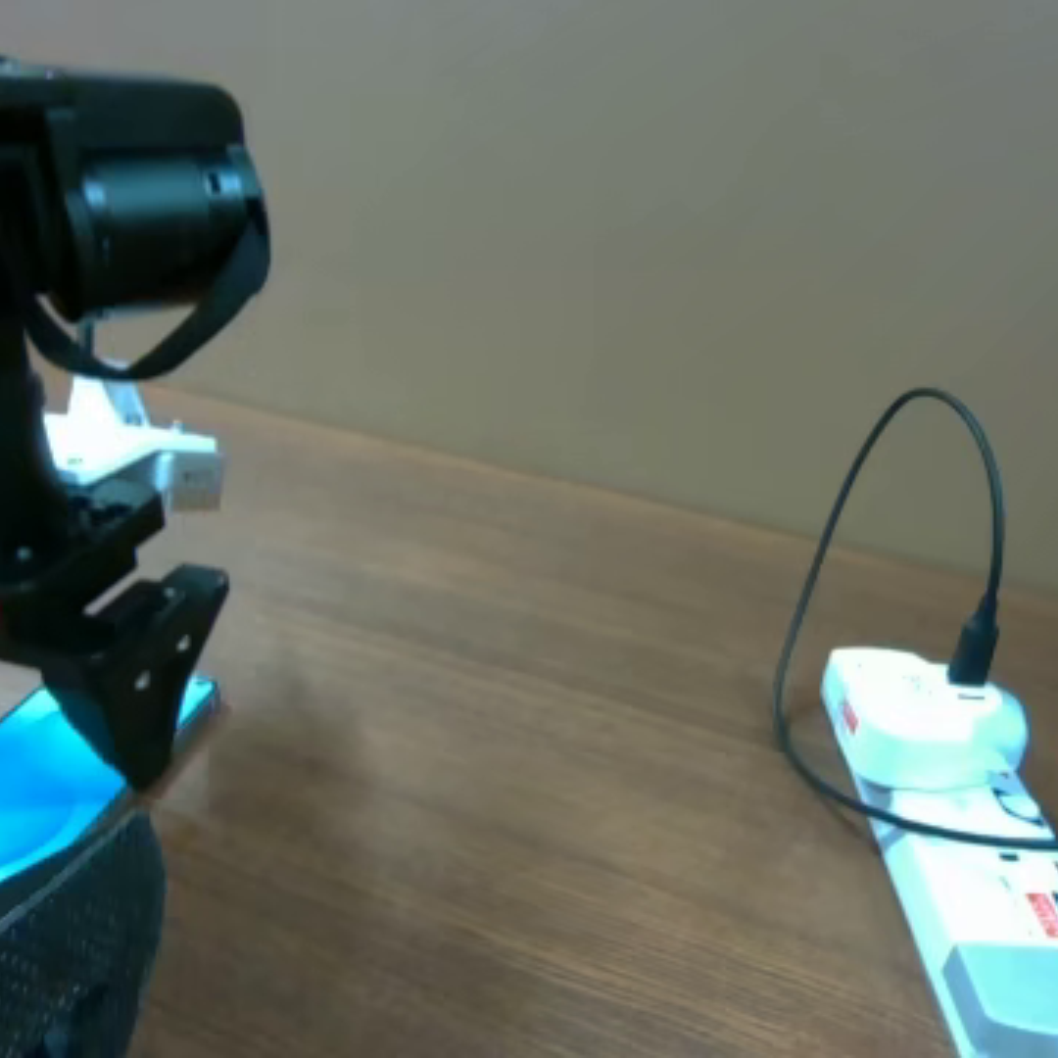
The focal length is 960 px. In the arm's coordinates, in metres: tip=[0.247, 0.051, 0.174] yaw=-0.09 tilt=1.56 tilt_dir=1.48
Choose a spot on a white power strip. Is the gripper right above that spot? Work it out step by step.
White power strip: at (988, 897)
Going straight down, the gripper lands: below the picture
Offset right in the picture ≈ 0.146 m
Offset up in the picture ≈ 0.170 m
Picture right, in the arm's axes = (cos(yaw), sin(yaw)) = (cos(-0.09), sin(-0.09)) = (0.996, -0.090)
Picture up, in the arm's axes = (-sin(yaw), cos(yaw)) = (0.090, 0.996)
Move = offset right × picture right + offset up × picture up = 0.146 × (0.996, -0.090) + 0.170 × (0.090, 0.996) = (0.161, 0.156) m
Goal = tip + move = (0.247, 0.051) + (0.161, 0.156) = (0.408, 0.207) m
Distance to move = √(0.161² + 0.156²) = 0.224 m
Lined up (within 0.02 m)? 0.224 ≥ 0.02, so no
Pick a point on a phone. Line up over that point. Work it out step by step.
Phone: at (27, 792)
Going straight down, the gripper lands: below the picture
Offset right in the picture ≈ -0.190 m
Offset up in the picture ≈ 0.192 m
Picture right, in the arm's axes = (cos(yaw), sin(yaw)) = (cos(-0.09), sin(-0.09)) = (0.996, -0.090)
Picture up, in the arm's axes = (-sin(yaw), cos(yaw)) = (0.090, 0.996)
Move = offset right × picture right + offset up × picture up = -0.190 × (0.996, -0.090) + 0.192 × (0.090, 0.996) = (-0.172, 0.208) m
Goal = tip + move = (0.247, 0.051) + (-0.172, 0.208) = (0.075, 0.259) m
Distance to move = √((-0.172)² + 0.208²) = 0.270 m
Lined up before moving (within 0.02 m)? 0.270 ≥ 0.02, so no
